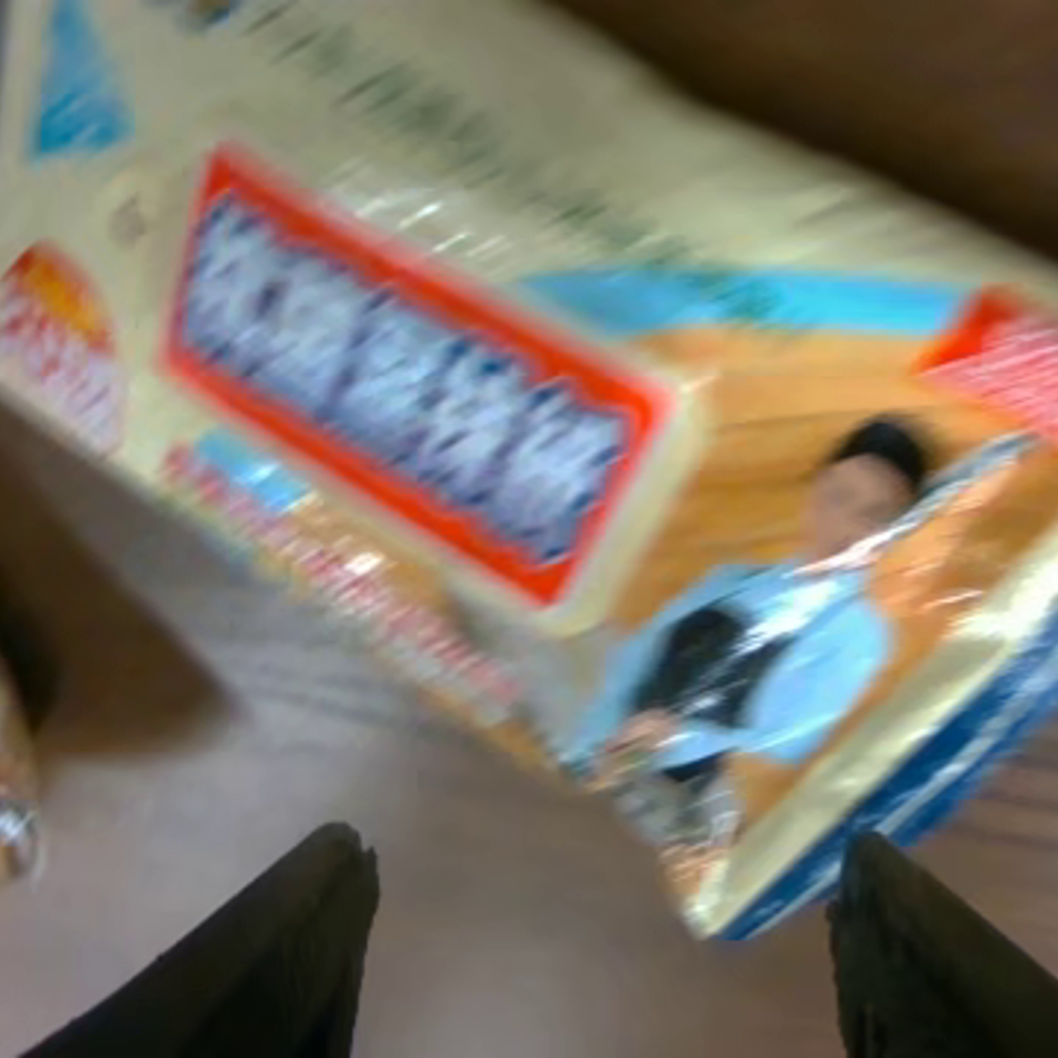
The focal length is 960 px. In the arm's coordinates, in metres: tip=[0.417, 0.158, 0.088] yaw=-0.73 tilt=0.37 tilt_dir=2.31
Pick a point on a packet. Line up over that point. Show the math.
Packet: at (739, 471)
Going straight down, the gripper lands at: (747, 603)
Offset right in the picture ≈ -0.002 m
Offset up in the picture ≈ 0.021 m
Picture right, in the arm's axes = (cos(yaw), sin(yaw)) = (cos(-0.73), sin(-0.73)) = (0.745, -0.667)
Picture up, in the arm's axes = (-sin(yaw), cos(yaw)) = (0.667, 0.745)
Move = offset right × picture right + offset up × picture up = -0.002 × (0.745, -0.667) + 0.021 × (0.667, 0.745) = (0.013, 0.017) m
New position = tip + move = (0.417, 0.158) + (0.013, 0.017) = (0.430, 0.175) m
Distance to move = √(0.013² + 0.017²) = 0.021 m
Lined up before the move (within 0.02 m)? 0.021 ≥ 0.02, so no
